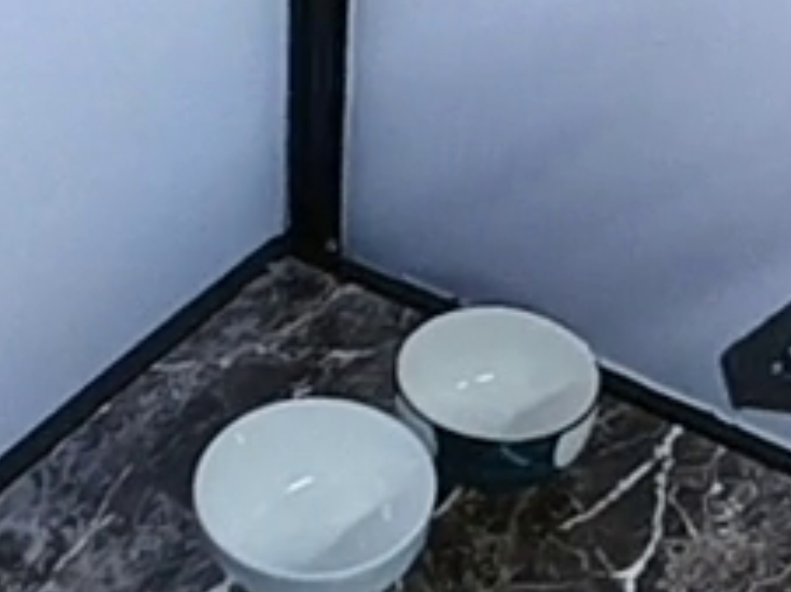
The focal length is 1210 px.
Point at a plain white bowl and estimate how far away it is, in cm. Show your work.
Location: (313, 495)
Opposite edges: (197, 506), (432, 506)
Span in pixels = 432 − 197 = 235 px
True span ≈ 11.4 cm
Distance from the camera = focal length × true span / span in pixels = 1210 × 11.4 / 235 = 58.7 cm
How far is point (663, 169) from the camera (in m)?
0.721
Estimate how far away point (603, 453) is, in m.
0.703
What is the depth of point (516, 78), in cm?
73.8
